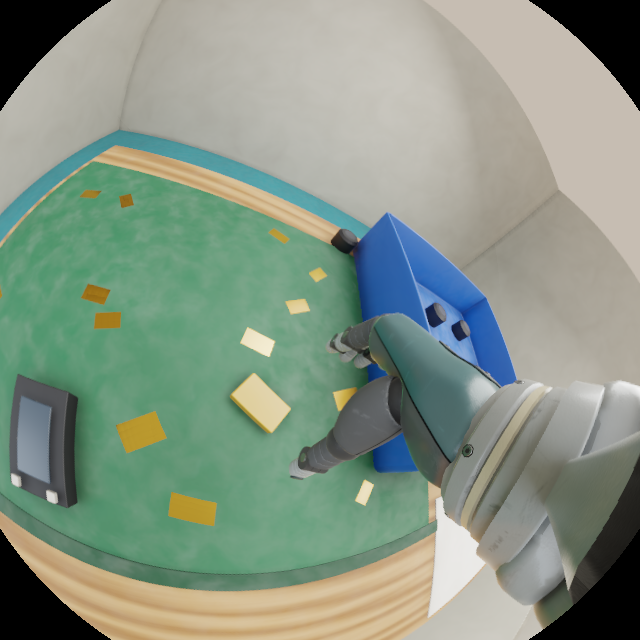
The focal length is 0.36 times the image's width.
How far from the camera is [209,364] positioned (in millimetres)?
271

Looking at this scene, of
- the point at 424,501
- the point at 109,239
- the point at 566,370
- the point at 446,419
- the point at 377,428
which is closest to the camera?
the point at 446,419

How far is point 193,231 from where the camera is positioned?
1.162 feet

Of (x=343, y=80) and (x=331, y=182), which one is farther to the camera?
(x=331, y=182)

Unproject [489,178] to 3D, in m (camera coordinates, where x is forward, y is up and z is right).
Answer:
(1.885, 1.723, 2.064)

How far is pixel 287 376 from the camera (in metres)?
0.326

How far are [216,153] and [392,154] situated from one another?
186.6 centimetres

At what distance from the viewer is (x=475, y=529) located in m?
0.034

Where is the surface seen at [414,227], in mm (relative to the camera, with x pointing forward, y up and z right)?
(2661, 1205, 1231)

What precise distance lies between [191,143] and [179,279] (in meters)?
2.567

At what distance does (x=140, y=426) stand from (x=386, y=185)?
2771 millimetres

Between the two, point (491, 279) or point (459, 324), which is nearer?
point (459, 324)

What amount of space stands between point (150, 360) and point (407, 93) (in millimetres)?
2639

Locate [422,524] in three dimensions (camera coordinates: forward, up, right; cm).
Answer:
(29.4, -40.3, 20.2)

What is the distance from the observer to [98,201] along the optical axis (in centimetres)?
25.4

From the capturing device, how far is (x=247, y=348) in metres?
0.313

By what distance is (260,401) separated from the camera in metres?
0.273

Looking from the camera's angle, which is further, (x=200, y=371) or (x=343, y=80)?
(x=343, y=80)

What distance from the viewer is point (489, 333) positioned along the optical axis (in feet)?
2.396

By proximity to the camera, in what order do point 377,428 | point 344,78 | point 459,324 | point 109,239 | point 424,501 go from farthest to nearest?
point 344,78, point 459,324, point 424,501, point 109,239, point 377,428

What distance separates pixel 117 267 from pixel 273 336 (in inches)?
10.82

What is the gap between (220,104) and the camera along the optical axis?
1.378 m

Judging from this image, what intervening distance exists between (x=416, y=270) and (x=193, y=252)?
63.1 cm
